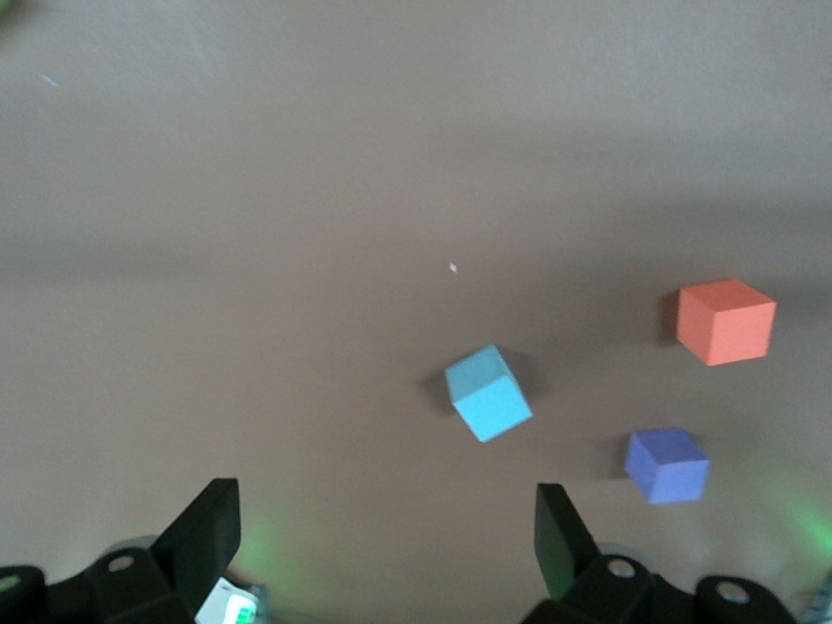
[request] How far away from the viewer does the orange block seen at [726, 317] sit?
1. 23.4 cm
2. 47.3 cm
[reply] 2.
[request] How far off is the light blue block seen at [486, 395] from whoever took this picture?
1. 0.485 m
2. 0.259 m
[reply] 1.
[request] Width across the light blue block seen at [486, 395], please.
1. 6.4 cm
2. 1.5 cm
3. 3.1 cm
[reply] 1.
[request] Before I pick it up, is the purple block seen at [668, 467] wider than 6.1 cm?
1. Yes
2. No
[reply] 1.
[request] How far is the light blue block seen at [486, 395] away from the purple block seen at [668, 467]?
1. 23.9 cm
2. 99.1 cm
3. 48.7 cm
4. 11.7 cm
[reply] 1.
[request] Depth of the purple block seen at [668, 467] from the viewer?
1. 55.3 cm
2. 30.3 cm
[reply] 1.
